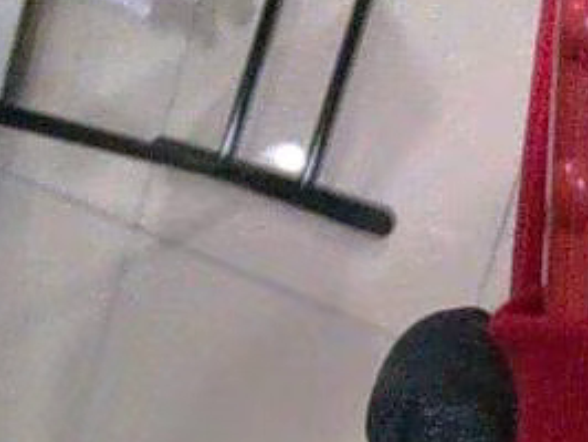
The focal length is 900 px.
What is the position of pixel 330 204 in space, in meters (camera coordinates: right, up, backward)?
(0.043, 0.017, -1.010)

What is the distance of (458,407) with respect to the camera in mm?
65

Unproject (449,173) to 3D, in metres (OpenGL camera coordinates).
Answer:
(0.166, 0.050, -0.948)

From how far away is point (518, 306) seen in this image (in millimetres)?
72

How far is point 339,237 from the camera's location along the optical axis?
3.365 ft

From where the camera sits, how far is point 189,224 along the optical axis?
1.175 m

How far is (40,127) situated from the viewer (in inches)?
34.24

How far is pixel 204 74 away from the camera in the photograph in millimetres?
1198

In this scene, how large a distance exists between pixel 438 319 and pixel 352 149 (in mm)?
961

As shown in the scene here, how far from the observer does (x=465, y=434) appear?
0.063 metres

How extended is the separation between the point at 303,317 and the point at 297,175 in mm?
167

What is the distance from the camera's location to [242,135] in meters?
1.144

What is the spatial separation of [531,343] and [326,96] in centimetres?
100.6

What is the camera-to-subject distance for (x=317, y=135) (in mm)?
1061

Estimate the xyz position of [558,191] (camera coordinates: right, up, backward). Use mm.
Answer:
(21, 2, -70)
